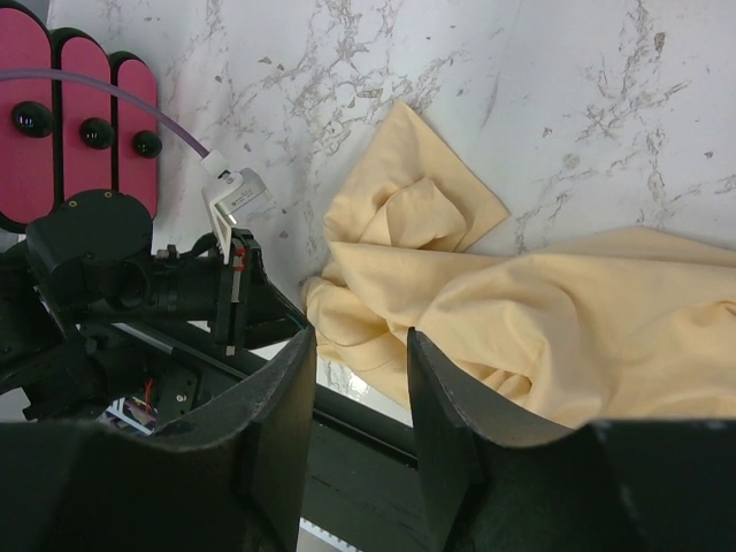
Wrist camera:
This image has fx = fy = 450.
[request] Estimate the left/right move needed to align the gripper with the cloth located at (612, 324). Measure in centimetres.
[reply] Right 19.2 centimeters
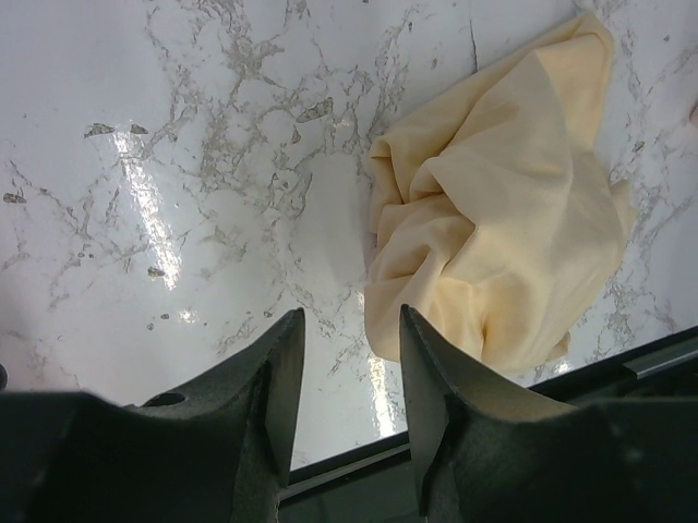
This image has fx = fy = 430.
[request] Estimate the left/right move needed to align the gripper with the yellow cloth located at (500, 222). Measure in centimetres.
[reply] Right 6.3 centimeters
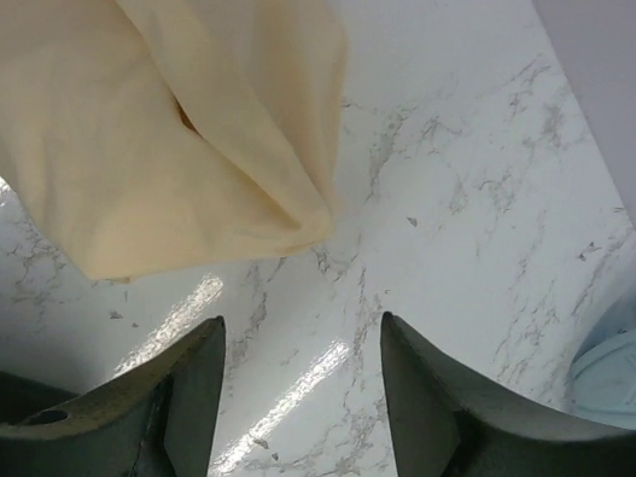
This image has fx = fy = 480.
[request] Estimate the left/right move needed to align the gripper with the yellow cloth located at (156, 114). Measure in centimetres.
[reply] Left 5.5 centimeters
